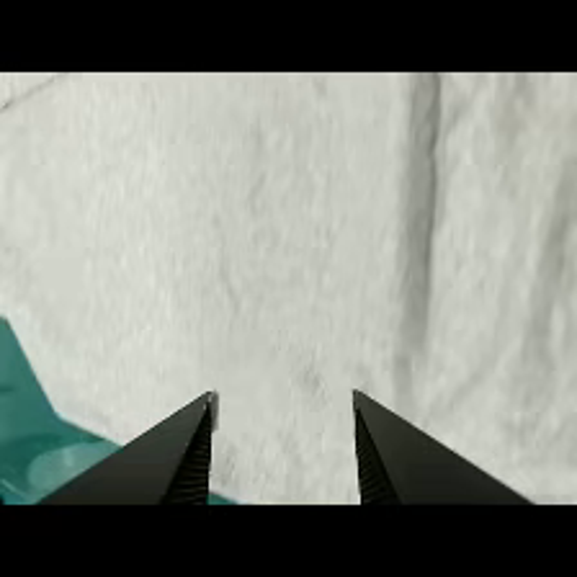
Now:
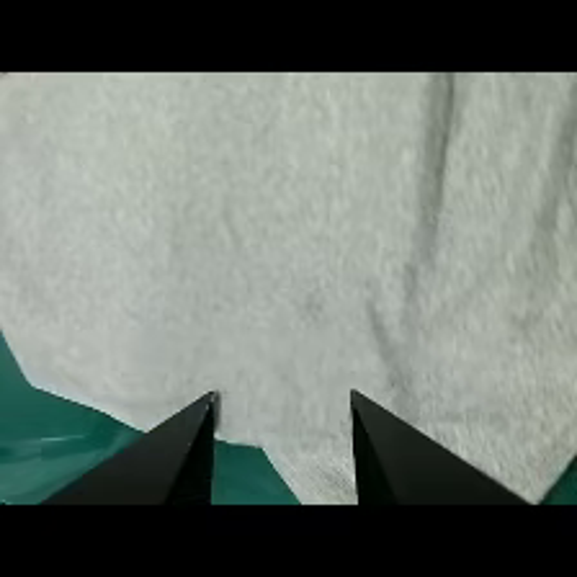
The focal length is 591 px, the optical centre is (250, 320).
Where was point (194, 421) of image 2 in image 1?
on the gripper
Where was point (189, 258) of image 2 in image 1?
[190, 314]
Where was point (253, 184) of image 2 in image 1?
[246, 246]
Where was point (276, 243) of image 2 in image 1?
[272, 309]
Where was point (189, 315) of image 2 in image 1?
[194, 368]
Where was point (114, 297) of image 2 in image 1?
[125, 342]
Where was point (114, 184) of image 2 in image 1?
[116, 231]
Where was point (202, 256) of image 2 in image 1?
[202, 313]
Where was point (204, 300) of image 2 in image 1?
[207, 356]
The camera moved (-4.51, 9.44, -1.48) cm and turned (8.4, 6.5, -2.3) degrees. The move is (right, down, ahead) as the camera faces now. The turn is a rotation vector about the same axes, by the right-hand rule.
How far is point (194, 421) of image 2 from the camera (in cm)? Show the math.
Same point in image 1: it moves with the camera, so can't triangulate
Estimated depth ≈ 14.5 cm
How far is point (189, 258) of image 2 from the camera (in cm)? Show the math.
Same point in image 1: (190, 314)
Lens distortion: small
Without the rotation = (190, 314) rotated by (-8.4, -6.5, 2.3) degrees = (119, 398)
Shift in y = 398 - 258 = 140 px
Pixels from centre = 398 - 320 = 78 px
Depth = (focal length · move down - pixels from centre · move ahead) / shift = (591 · 9.44 - 78 · (-1.48)) / 140 = (5579.04 - (-115.44)) / 140 = 5694.48 / 140 = 40.7 cm
